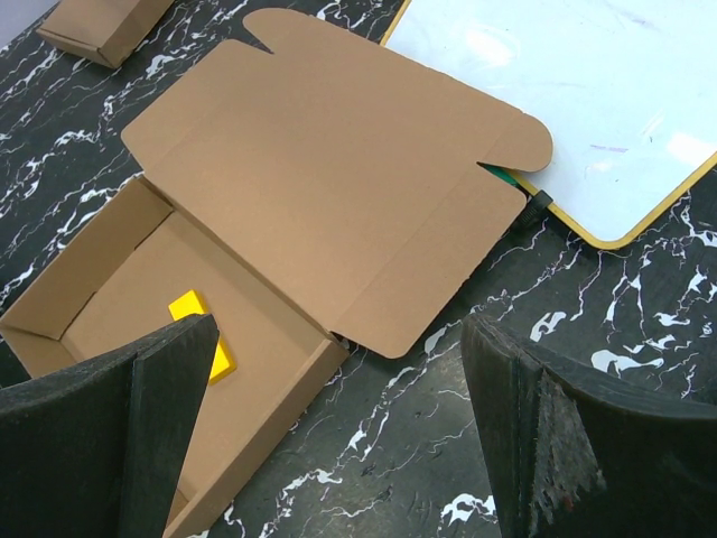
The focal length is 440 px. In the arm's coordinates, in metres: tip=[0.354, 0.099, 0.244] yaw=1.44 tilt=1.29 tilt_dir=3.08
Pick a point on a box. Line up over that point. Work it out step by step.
Box: at (315, 193)
Where the gripper would land: (407, 402)
Gap right in the picture ≈ -0.062 m
Gap up in the picture ≈ 0.165 m
Picture right, in the arm's axes = (cos(yaw), sin(yaw)) = (cos(1.44), sin(1.44)) = (0.130, 0.991)
Picture up, in the arm's axes = (-sin(yaw), cos(yaw)) = (-0.991, 0.130)
Move = gap right × picture right + gap up × picture up = -0.062 × (0.130, 0.991) + 0.165 × (-0.991, 0.130) = (-0.172, -0.040) m
Goal = tip + move = (0.354, 0.099) + (-0.172, -0.040) = (0.182, 0.059) m
Distance to move = √((-0.172)² + (-0.040)²) = 0.177 m
Lined up before moving (within 0.02 m)? 0.177 ≥ 0.02, so no
